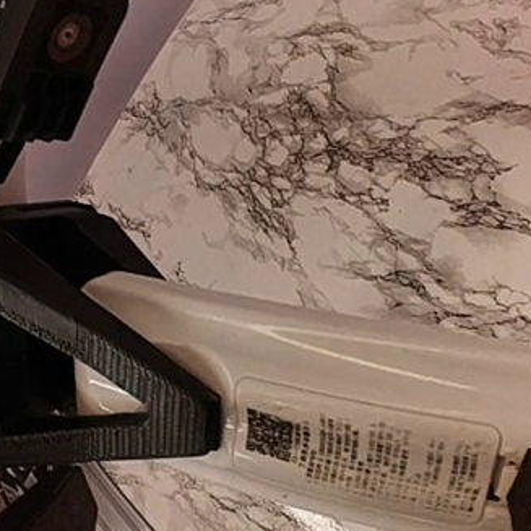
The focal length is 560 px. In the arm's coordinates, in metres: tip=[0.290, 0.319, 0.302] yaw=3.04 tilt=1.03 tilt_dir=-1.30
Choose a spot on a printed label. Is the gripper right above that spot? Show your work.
Printed label: pixel (411, 465)
Spot straight below the gripper: (348, 490)
Error right in the picture ≈ 0.015 m
Error up in the picture ≈ 0.005 m
Picture right, in the arm's axes = (cos(yaw), sin(yaw)) = (cos(3.04), sin(3.04)) = (-0.995, 0.101)
Picture up, in the arm's axes = (-sin(yaw), cos(yaw)) = (-0.101, -0.995)
Move = error right * picture right + error up * picture up = 0.015 * (-0.995, 0.101) + 0.005 * (-0.101, -0.995) = (-0.015, -0.003) m
New position = tip + move = (0.290, 0.319) + (-0.015, -0.003) = (0.275, 0.316) m
Distance to move = sqrt((-0.015)^2 + (-0.003)^2) = 0.015 m
Lined up (within 0.02 m)? 0.015 < 0.02, so yes
